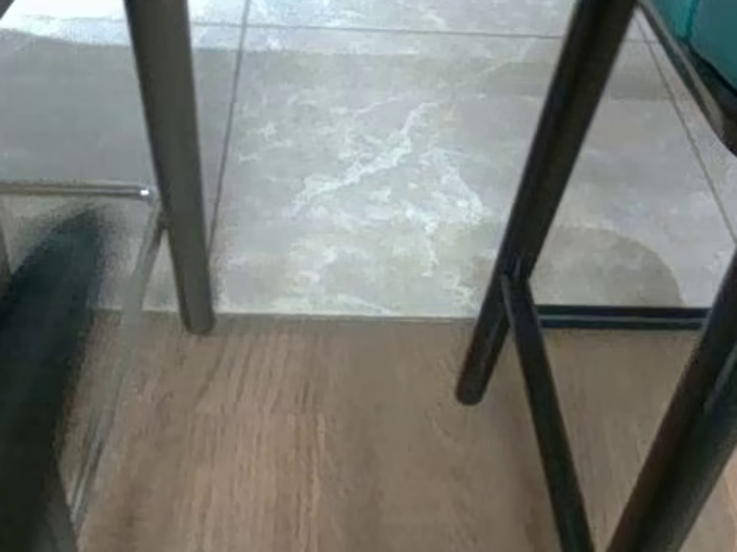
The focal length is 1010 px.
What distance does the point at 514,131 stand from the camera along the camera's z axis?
1293 millimetres

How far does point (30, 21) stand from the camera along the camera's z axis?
142.7cm

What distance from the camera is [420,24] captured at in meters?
1.487

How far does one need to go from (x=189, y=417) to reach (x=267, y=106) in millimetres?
519

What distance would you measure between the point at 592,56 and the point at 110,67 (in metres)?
0.869

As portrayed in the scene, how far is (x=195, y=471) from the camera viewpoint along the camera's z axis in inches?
34.97

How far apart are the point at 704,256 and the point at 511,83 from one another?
0.389m

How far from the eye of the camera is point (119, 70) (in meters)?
1.350

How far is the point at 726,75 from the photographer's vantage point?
37.1 centimetres

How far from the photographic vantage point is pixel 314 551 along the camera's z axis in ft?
2.743

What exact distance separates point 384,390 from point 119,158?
475mm

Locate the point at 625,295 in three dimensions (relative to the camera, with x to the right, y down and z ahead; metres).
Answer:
(0.277, 0.021, 1.077)

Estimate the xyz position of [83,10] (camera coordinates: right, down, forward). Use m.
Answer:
(-0.410, -0.384, 1.452)

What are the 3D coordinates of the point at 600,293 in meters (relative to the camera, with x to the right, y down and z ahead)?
(0.250, 0.019, 1.075)

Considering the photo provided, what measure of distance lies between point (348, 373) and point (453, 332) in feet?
0.399

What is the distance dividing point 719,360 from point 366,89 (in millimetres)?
960

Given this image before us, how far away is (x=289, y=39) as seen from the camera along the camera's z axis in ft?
4.730

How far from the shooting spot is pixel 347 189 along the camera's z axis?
118.8 centimetres
